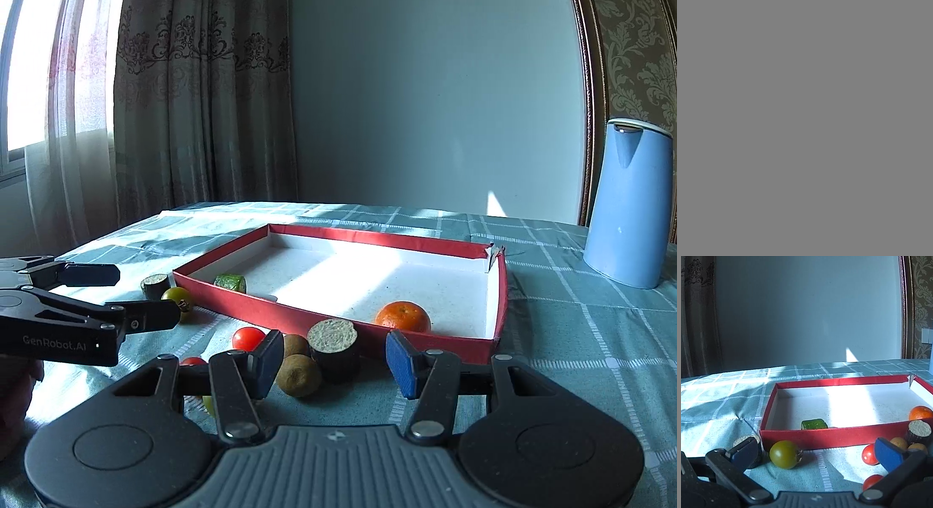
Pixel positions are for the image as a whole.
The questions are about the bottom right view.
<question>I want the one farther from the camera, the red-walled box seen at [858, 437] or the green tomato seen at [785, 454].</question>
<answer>It would be the red-walled box.</answer>
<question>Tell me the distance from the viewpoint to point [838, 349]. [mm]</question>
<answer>Estimated at 1183 millimeters.</answer>
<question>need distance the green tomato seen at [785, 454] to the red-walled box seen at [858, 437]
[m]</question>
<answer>Approximately 0.097 meters.</answer>
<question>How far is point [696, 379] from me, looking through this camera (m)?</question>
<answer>Maybe 0.615 meters.</answer>
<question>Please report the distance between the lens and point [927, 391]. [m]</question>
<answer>About 0.351 meters.</answer>
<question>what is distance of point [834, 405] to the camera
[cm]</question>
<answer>36.2 centimeters from the camera.</answer>
